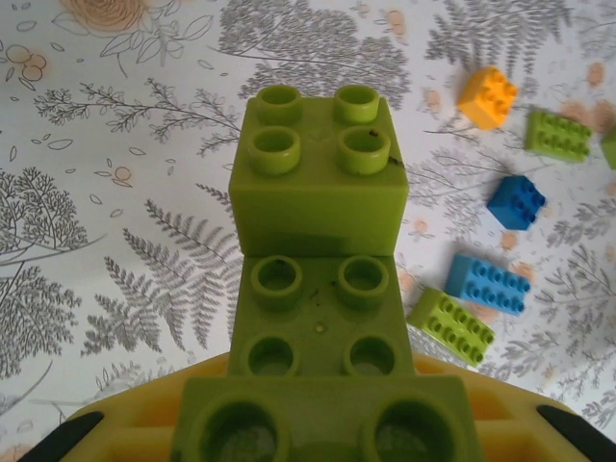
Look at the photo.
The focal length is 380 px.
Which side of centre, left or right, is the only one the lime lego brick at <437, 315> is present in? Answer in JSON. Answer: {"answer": "right"}
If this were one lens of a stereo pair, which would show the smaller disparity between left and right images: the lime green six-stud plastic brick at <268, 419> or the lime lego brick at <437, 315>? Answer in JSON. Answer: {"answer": "the lime lego brick"}
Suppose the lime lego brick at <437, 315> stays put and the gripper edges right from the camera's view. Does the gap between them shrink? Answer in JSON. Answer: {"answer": "yes"}
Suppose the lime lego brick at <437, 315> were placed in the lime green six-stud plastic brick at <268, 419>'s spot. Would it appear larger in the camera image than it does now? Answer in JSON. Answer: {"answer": "yes"}
